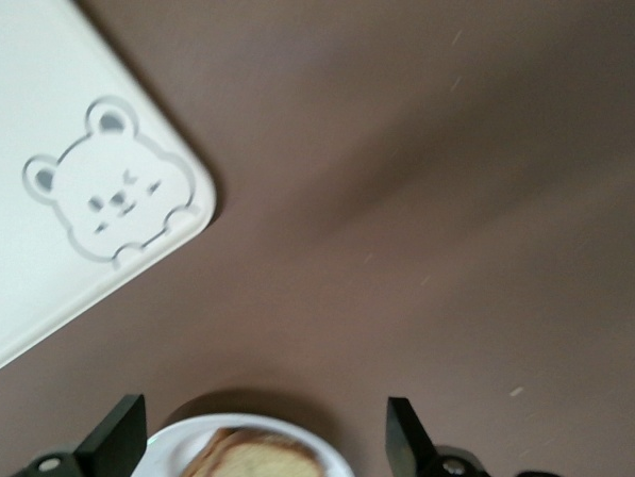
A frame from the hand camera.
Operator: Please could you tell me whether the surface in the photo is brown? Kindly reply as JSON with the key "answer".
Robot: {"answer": "yes"}
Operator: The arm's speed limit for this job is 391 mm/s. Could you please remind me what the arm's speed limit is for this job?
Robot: The arm's speed limit is 391 mm/s.
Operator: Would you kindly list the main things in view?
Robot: White board with bear drawing, plate, bread, gripper jaws
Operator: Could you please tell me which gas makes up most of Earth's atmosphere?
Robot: Nitrogen
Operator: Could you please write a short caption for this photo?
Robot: Gripper above a brown tabletop
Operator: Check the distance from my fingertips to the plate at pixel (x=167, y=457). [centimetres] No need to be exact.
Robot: ~31 cm
